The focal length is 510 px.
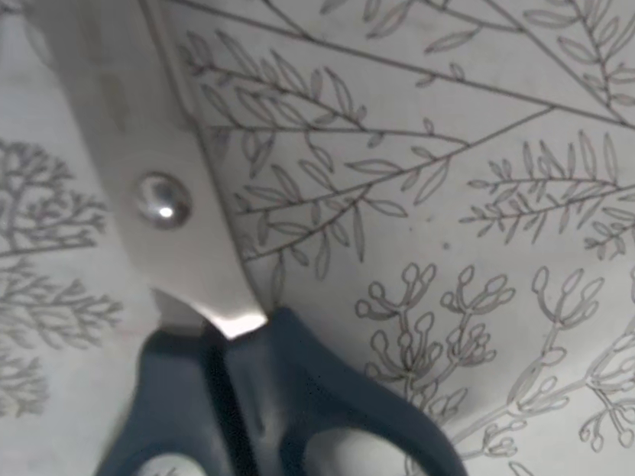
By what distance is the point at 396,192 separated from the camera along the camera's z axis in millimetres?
88

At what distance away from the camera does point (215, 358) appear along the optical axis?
0.294 ft

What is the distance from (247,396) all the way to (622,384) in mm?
85

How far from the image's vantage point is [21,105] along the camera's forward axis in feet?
0.27

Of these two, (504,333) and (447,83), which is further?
(504,333)

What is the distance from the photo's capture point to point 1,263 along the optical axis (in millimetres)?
90

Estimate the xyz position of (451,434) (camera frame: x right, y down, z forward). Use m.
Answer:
(0.030, 0.041, 0.110)

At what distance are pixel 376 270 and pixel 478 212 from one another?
0.069 ft

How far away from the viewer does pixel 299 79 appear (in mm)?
80

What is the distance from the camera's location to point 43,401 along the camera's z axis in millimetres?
99

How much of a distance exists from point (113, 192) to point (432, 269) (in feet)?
0.17

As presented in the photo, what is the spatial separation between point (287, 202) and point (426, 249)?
0.03 meters

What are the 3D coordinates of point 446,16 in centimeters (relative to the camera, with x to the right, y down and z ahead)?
(2.0, -3.2, 7.7)

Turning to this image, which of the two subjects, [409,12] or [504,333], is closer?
[409,12]

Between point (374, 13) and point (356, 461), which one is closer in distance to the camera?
point (374, 13)

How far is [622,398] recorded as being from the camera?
11.1cm

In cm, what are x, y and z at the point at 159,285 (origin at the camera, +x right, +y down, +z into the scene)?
(-2.3, 0.7, 8.9)

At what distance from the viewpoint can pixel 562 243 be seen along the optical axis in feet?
0.31

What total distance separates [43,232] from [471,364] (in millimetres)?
76

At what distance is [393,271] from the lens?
94 mm

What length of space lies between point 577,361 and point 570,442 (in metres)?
0.02
